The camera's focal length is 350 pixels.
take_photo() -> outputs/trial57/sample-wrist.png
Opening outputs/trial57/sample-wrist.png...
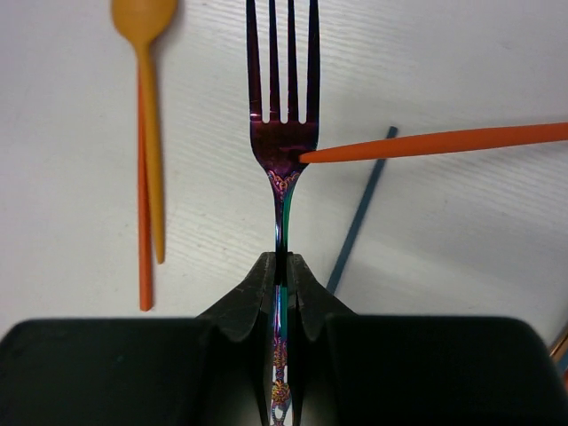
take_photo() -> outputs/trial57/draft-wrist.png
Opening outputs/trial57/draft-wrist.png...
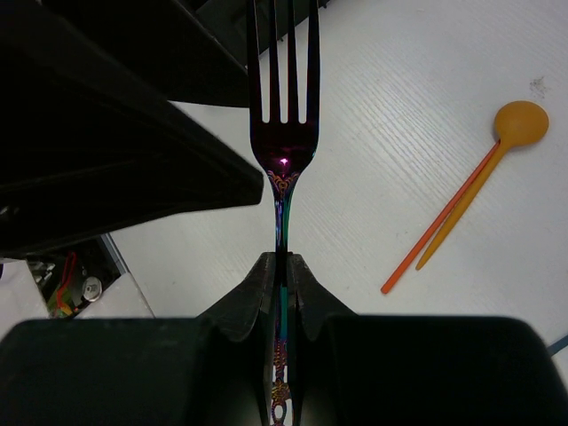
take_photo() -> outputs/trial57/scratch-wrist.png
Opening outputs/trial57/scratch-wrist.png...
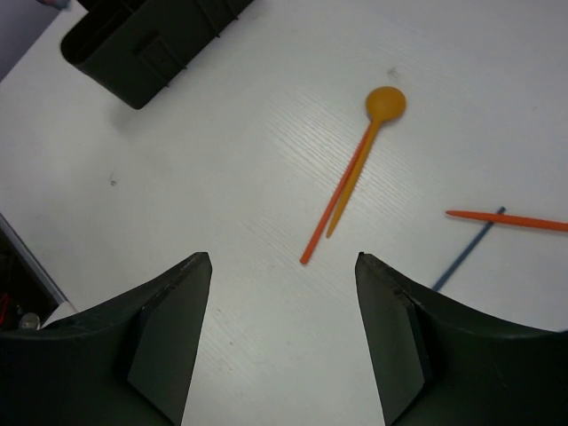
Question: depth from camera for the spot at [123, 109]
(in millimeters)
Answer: 457 millimetres

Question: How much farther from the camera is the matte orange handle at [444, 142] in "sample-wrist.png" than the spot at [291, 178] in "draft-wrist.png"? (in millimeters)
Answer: 32 millimetres

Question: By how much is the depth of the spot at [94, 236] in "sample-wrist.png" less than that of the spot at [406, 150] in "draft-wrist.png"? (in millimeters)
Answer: 90 millimetres

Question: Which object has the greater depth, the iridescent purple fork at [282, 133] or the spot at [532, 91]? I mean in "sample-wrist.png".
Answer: the spot at [532, 91]

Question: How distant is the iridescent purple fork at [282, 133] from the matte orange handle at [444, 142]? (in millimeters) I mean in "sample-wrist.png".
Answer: 86 millimetres

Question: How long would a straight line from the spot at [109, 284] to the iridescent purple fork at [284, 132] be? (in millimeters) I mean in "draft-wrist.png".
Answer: 368 millimetres

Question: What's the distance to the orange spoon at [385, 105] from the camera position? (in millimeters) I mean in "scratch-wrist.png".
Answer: 365 millimetres

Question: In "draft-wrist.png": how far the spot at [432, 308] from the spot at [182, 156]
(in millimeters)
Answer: 279 millimetres

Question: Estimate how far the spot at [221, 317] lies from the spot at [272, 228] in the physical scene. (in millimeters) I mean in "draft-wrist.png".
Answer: 285 millimetres

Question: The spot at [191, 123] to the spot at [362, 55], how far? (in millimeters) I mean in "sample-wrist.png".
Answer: 101 millimetres

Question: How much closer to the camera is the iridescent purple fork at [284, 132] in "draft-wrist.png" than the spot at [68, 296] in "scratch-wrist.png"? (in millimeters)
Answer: 282 millimetres

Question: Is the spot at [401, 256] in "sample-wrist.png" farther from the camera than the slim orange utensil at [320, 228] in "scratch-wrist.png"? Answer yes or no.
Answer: no

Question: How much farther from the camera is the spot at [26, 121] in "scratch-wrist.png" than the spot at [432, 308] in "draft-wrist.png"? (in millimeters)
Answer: 193 millimetres

